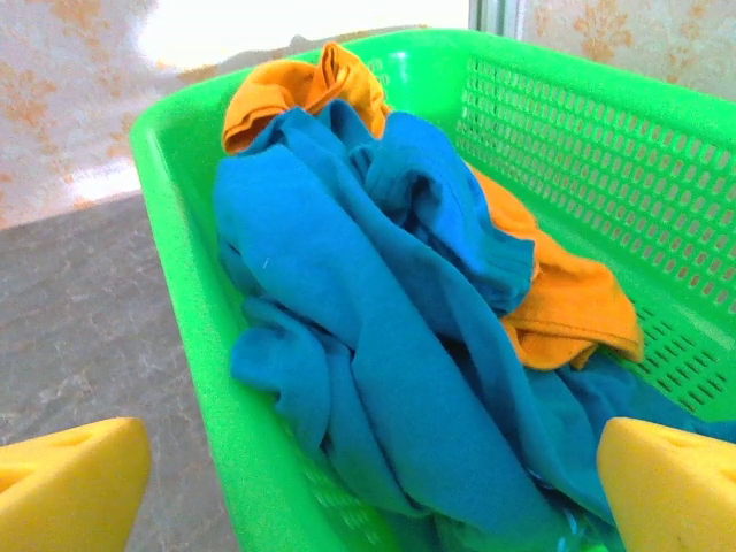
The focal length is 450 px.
Could you estimate how much farther the green perforated plastic basket @ column 173, row 230 is from the camera than the crumpled blue t-shirt @ column 378, row 345, in cm? Round it. Digits only.
=> 6
Say the depth of the surface at column 436, row 480. [cm] Round it. Digits only.
=> 11
What's the distance from my viewpoint to the surface at column 695, row 508, in cm? Round it. Digits only.
=> 7
How far back from the lens is the surface at column 378, row 377, in cm? Round it. Digits only.
=> 12
depth of the surface at column 291, row 294
[cm] Round it. Digits only.
=> 14
